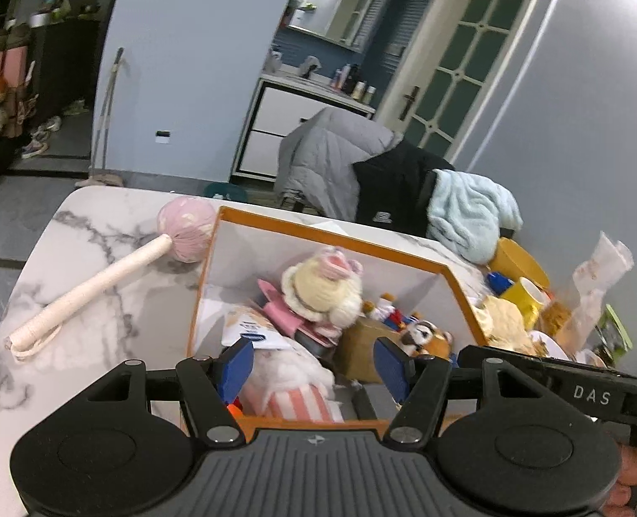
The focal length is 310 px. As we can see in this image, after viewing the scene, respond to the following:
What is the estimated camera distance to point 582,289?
498 millimetres

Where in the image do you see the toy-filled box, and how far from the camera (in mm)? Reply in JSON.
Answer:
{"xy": [337, 237], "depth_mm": 343}

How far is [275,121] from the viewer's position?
1756 millimetres

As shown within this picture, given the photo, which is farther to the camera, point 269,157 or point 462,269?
point 269,157

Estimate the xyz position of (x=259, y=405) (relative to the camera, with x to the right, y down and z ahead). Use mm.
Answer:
(-47, 119, 230)

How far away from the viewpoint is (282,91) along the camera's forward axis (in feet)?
5.371

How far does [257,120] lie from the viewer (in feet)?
5.653

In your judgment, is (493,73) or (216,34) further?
(216,34)

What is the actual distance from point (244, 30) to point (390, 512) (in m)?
1.801

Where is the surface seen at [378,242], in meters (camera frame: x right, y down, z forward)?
(0.120, -0.032, 0.617)

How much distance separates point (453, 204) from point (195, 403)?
0.804 meters

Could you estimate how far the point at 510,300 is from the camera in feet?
1.856

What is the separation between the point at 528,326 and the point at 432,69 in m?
1.669

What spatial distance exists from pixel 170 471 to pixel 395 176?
917 mm

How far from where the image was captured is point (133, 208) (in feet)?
1.379

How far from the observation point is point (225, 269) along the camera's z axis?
0.349m

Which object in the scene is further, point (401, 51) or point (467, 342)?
point (401, 51)

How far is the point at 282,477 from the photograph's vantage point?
4.7 centimetres
